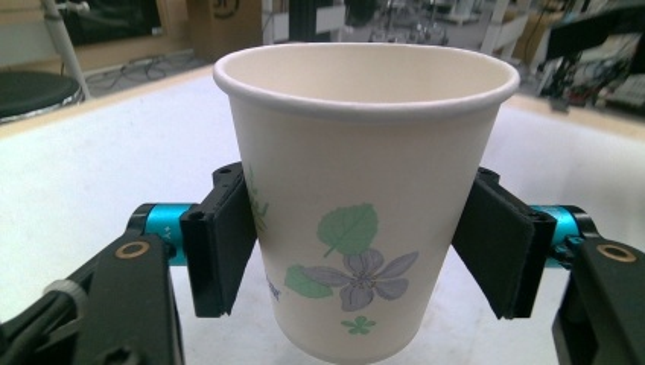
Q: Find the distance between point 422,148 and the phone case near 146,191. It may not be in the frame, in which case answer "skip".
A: skip
Q: At which pixel can you see the paper cup, and how far away, in inches? It may not be in the frame, in which case answer "skip".
A: 362,189, 2.6 inches
